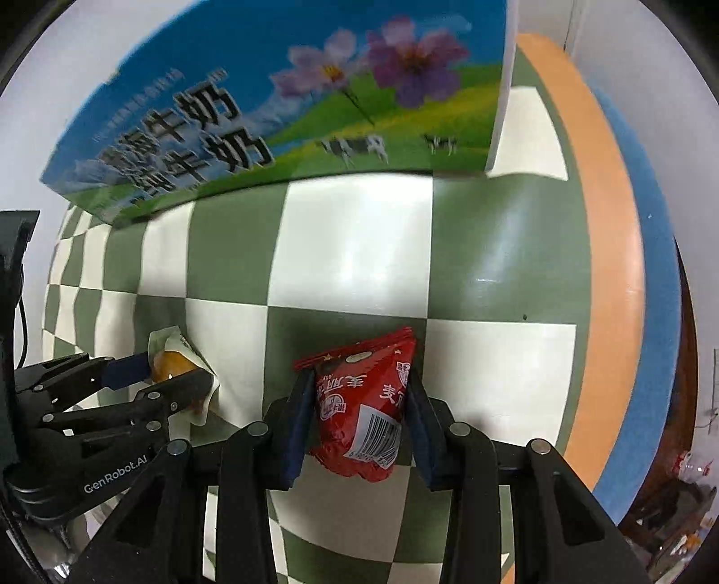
Q: Depth to the surface at x=503, y=462, please. Tell me briefly.
A: Roughly 0.068 m.
Q: Tell me how far into the scene the surface at x=227, y=257 sits, measured from the camera. Tell me briefly.
A: I'd say 0.145 m.
Q: From where this photo was taken, how far away is the surface at x=286, y=360? Tell me briefly.
A: 0.133 m or so.
Q: Depth reading at the surface at x=393, y=305? Tell me briefly.
A: Around 0.124 m.
Q: Quick one: depth of the surface at x=473, y=306? Tell me briefly.
A: Its depth is about 0.116 m.
Q: Give me the range from the camera to the surface at x=390, y=542. Tell me briefly.
A: Close to 0.114 m.
Q: Estimate the camera's range to the surface at x=566, y=208. Tell me briefly.
A: 0.109 m, roughly.
